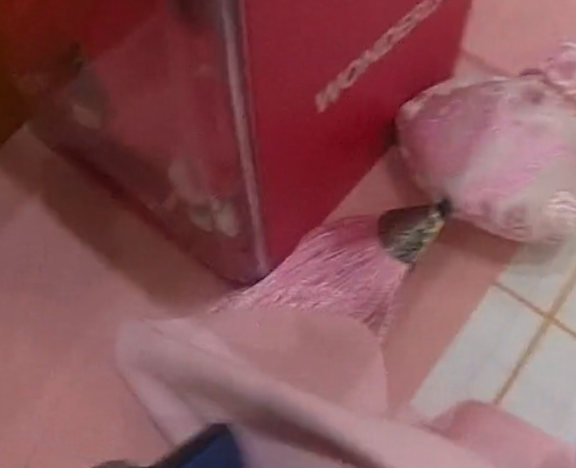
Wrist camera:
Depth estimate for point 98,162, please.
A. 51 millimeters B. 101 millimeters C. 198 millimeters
C. 198 millimeters
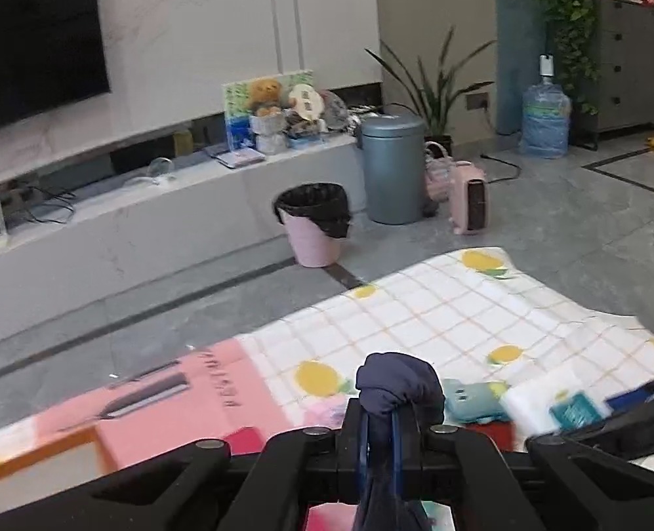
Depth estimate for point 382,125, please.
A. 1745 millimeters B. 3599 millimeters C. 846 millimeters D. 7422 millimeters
A. 1745 millimeters
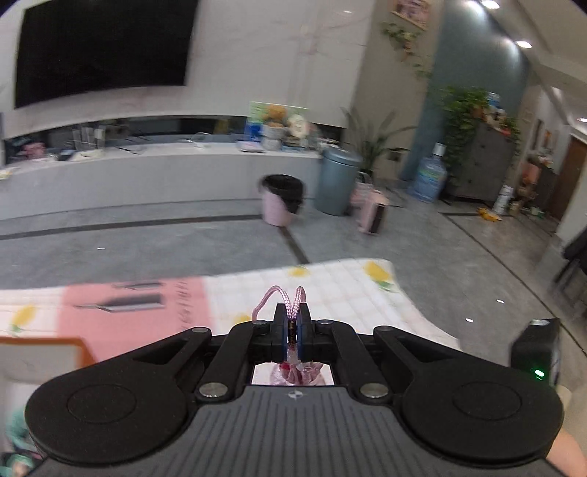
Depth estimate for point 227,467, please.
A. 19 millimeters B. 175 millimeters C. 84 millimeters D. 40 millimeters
D. 40 millimeters
